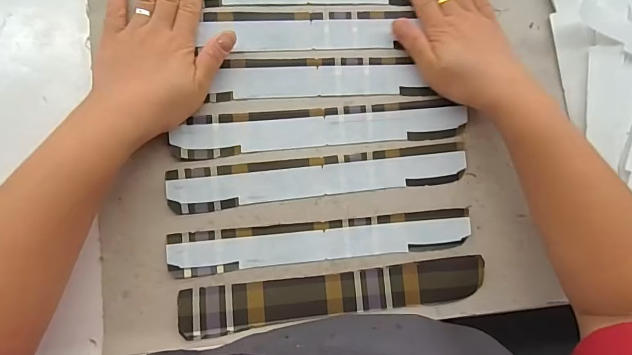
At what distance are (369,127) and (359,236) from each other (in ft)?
0.32

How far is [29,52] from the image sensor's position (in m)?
0.30

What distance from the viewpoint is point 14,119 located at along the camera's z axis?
0.975 ft

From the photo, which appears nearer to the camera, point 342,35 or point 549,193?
point 549,193

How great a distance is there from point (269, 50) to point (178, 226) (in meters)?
0.17

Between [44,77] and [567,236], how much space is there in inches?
17.09

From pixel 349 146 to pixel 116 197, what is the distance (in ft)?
0.66

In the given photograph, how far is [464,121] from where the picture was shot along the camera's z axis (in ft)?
1.13

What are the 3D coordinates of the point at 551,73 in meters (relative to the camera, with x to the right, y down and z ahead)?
(0.229, -0.102, 0.362)

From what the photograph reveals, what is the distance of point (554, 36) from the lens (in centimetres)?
35.9

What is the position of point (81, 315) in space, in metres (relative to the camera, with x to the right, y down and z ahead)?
(-0.186, 0.109, 0.295)

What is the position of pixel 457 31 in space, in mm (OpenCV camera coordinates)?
(121, -125, 318)

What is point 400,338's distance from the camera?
23.3 cm

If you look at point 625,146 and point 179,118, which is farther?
point 625,146

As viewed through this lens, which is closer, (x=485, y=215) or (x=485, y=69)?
(x=485, y=69)

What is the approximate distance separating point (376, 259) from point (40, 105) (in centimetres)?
30.5

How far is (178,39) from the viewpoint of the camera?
0.30 meters

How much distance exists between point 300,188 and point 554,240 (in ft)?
0.69

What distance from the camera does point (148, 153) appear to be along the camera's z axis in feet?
1.02

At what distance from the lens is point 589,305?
0.29 meters

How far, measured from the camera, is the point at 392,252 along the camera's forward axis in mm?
336
